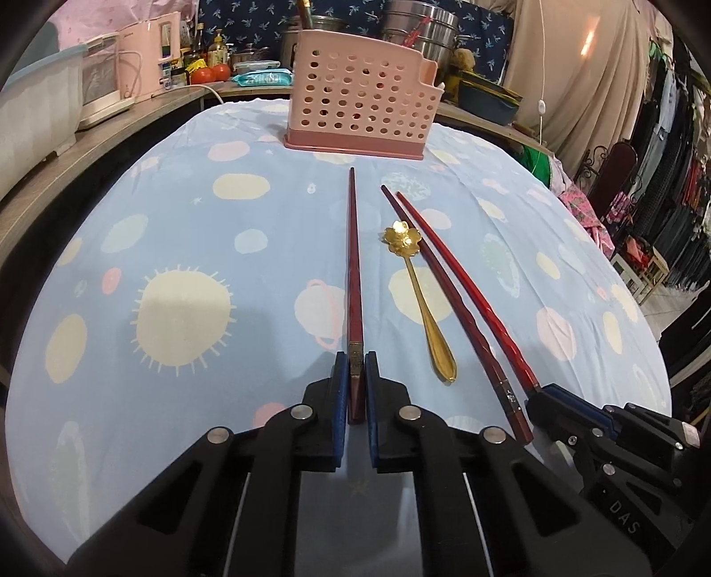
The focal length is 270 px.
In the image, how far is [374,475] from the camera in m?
0.095

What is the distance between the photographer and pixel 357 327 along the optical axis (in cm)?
14.1

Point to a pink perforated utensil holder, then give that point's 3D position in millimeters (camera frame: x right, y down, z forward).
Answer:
(360, 106), at (5, -206, 261)

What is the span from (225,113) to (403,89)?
12.15 inches

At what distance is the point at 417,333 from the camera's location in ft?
0.484

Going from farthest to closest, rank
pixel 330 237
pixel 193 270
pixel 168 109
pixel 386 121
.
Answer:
pixel 168 109 → pixel 386 121 → pixel 330 237 → pixel 193 270

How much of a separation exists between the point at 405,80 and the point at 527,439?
34.7 cm

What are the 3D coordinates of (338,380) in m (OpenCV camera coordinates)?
(-0.007, 0.034, 0.098)

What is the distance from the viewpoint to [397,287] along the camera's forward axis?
0.168 m

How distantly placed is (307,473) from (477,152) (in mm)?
537

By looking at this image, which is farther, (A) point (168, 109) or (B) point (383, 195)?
(A) point (168, 109)

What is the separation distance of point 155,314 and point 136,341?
2.0 cm

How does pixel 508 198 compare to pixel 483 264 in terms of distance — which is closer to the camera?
pixel 483 264

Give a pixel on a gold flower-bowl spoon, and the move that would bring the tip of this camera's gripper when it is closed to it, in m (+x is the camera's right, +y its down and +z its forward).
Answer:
(416, 285), offset (0.039, -0.037, 0.042)

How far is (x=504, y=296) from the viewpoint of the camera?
180mm

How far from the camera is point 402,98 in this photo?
0.260 metres

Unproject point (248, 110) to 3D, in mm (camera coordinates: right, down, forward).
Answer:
(-192, -317, 385)

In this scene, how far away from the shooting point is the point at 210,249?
0.162m

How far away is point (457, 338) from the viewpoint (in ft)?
0.492
